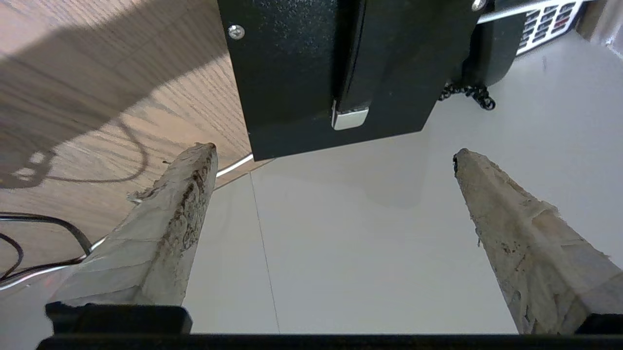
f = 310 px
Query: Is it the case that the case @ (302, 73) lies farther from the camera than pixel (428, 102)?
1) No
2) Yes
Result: 1
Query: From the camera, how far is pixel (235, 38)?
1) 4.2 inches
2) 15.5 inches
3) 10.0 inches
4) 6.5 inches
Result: 4
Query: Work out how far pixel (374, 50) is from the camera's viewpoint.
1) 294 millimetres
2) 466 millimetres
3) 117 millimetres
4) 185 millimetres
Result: 4
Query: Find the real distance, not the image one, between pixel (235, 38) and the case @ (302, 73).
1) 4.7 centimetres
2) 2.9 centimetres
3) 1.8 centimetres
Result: 1
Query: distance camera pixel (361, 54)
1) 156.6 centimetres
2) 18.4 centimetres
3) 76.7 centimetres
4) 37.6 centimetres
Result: 2
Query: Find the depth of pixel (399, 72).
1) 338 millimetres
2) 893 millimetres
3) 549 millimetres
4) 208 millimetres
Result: 4
